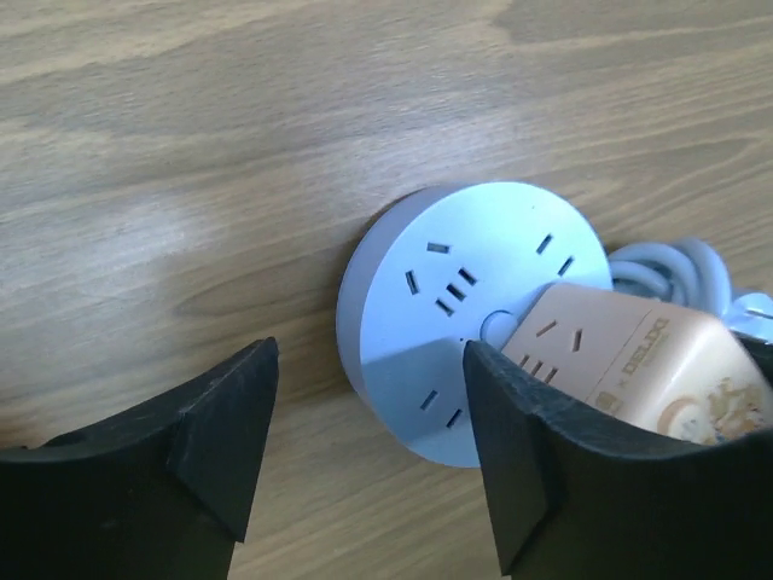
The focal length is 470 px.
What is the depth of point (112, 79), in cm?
14.3
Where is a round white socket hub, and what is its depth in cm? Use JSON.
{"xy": [452, 266], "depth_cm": 15.0}
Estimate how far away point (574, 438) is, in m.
0.072
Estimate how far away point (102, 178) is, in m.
0.147
